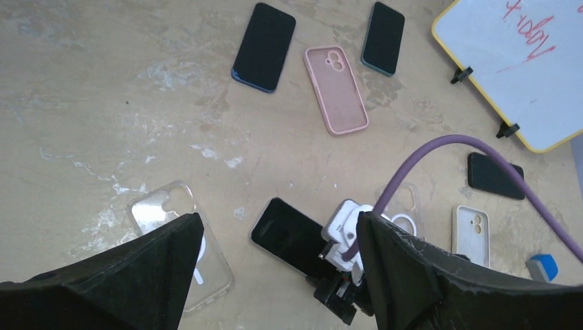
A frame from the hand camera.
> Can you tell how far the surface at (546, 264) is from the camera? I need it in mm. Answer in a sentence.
Along the camera's viewing axis, the surface at (546, 264) is 543 mm out.
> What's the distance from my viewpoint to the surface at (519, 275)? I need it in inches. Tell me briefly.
The surface at (519, 275) sits 21.4 in from the camera.
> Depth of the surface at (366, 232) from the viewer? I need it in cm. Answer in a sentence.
The distance from the camera to the surface at (366, 232) is 13.7 cm.
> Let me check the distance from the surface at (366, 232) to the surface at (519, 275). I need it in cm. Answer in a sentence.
A straight line from the surface at (366, 232) to the surface at (519, 275) would be 58.4 cm long.
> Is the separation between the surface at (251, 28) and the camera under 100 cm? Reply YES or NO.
YES.
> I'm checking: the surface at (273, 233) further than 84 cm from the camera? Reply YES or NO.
NO.
